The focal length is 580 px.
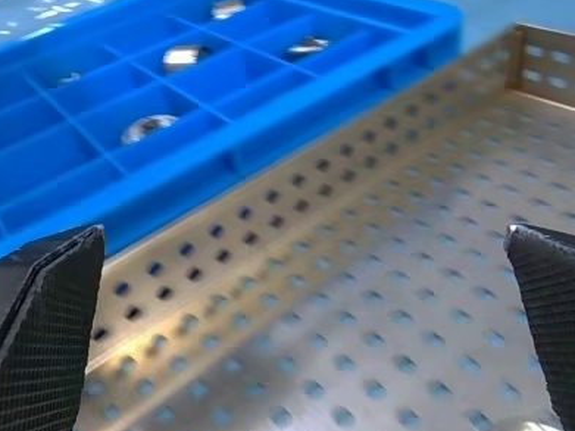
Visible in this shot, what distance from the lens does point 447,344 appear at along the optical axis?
20.6 cm

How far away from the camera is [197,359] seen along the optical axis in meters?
0.21

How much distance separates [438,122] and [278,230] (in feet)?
0.35

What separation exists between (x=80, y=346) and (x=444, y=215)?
0.20 meters

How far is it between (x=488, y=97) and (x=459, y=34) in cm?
4.7

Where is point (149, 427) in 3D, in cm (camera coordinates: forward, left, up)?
(19.3, 4.6, -7.1)

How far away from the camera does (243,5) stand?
1.356 feet

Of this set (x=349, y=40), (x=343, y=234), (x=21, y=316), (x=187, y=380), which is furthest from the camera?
(x=349, y=40)

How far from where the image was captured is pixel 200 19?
0.43 metres

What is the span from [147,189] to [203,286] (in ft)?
0.17

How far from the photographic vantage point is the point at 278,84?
0.31m

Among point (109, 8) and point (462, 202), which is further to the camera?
point (109, 8)

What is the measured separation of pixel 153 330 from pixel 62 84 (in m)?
0.23

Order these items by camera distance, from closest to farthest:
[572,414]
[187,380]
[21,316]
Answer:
[21,316], [572,414], [187,380]

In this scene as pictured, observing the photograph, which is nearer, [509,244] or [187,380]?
[509,244]

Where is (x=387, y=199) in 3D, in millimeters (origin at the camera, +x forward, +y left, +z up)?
(271, -45, 8)

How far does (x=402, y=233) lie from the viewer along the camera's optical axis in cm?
25.2

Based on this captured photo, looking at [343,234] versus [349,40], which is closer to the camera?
[343,234]

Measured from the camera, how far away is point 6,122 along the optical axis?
0.33 m

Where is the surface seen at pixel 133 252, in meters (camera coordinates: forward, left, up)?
(0.210, 0.057, -0.014)

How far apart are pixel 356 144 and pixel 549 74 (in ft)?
0.41

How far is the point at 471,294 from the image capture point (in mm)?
222

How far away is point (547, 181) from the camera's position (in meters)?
0.27
